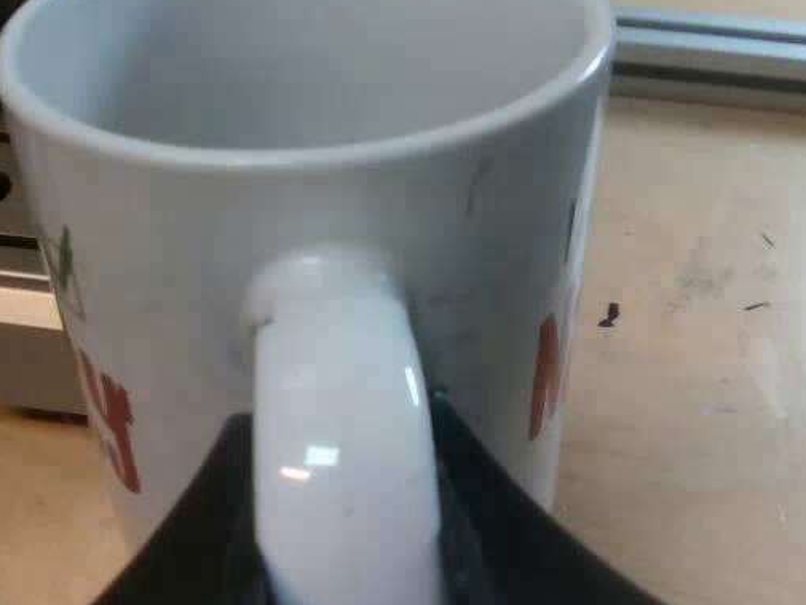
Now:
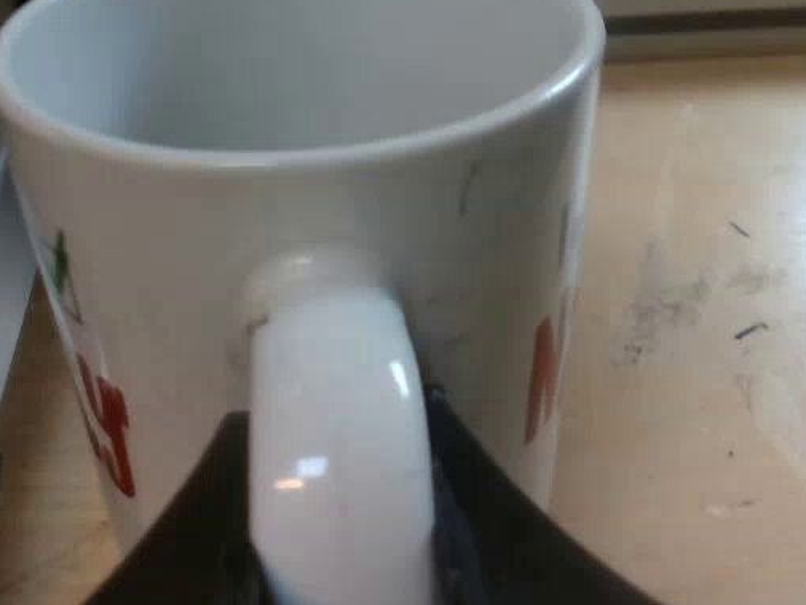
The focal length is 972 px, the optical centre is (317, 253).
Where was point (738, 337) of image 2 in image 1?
[747, 309]
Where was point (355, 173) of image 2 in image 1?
moved
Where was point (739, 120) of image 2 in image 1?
[787, 162]
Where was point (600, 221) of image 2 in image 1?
[669, 216]
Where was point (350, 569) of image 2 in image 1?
moved
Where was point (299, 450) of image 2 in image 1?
moved
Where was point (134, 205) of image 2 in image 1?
moved
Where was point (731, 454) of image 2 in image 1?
[725, 380]
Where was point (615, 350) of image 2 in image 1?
[660, 303]
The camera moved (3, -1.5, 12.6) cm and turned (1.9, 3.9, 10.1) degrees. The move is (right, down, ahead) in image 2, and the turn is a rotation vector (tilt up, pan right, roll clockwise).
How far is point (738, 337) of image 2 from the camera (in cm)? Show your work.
Match in image 1: (747, 309)
Lens distortion: small
Corrected for the turn = (747, 309) rotated by (-1.9, -3.9, -10.1) degrees = (677, 271)
Disparity in y = 271 - 337 = -66 px
Pixels from centre = 271 - 253 = 18 px
Depth = (focal length * move down - pixels from centre * move ahead) / disparity = (972 * (-1.5) - 18 * 12.6) / (-66) = (-1458 - 226.8) / (-66) = -1684.8 / (-66) = 25.5 cm
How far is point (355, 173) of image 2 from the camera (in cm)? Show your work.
Match in image 1: it moved, so can't triangulate
Depth by eye ≈ 10.3 cm
